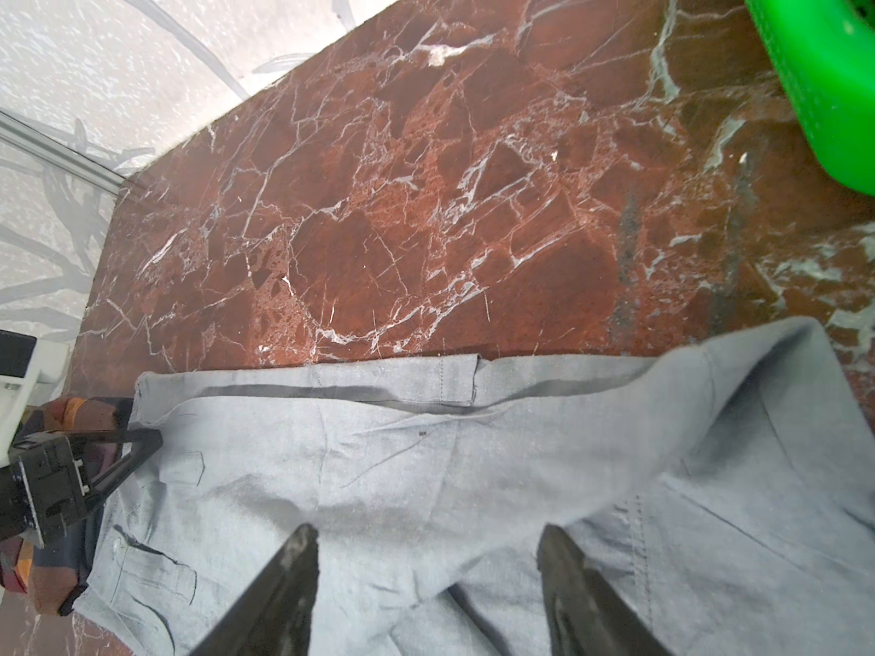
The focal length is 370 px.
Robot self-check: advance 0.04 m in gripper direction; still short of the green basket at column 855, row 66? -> yes
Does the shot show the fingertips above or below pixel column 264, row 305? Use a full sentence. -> In the shot, the fingertips are below pixel column 264, row 305.
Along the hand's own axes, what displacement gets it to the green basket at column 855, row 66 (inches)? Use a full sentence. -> The hand-frame displacement from the fingertips to the green basket at column 855, row 66 is 4.9 in to the right, 4.1 in up and 2.5 in forward.
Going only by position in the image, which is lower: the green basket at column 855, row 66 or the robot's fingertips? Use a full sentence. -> The robot's fingertips are lower in the image.
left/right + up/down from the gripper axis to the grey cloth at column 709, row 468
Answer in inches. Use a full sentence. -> Aligning the claw with the grey cloth at column 709, row 468 in the gripper's own frame takes 5.2 in to the right and 1.6 in down.
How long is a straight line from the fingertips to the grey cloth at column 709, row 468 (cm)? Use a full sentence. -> The grey cloth at column 709, row 468 is located 15.1 cm from the end effector's fingertips.
